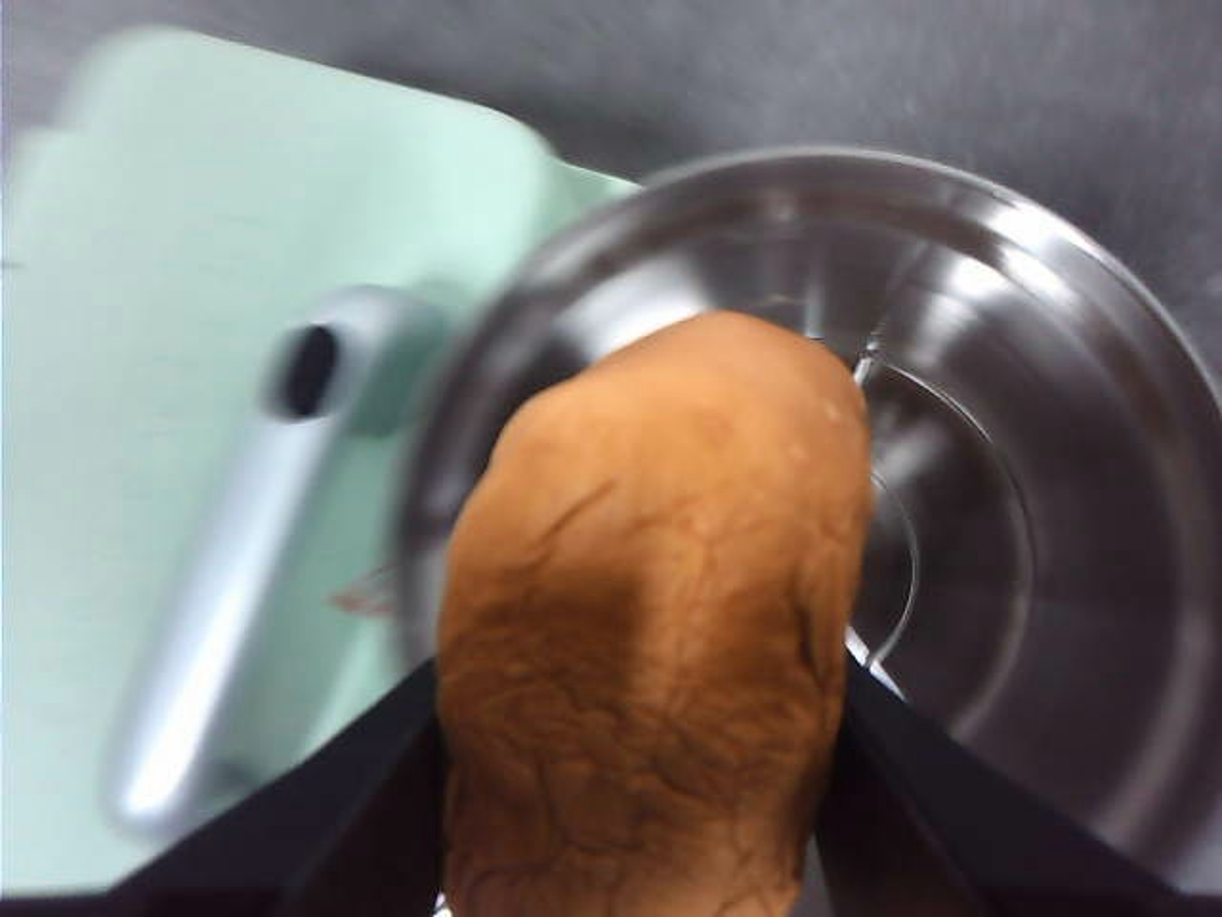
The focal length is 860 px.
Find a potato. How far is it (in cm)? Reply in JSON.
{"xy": [650, 621], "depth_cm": 8.1}
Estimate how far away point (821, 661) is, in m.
0.085
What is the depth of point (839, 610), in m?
0.085
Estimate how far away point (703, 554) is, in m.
0.082
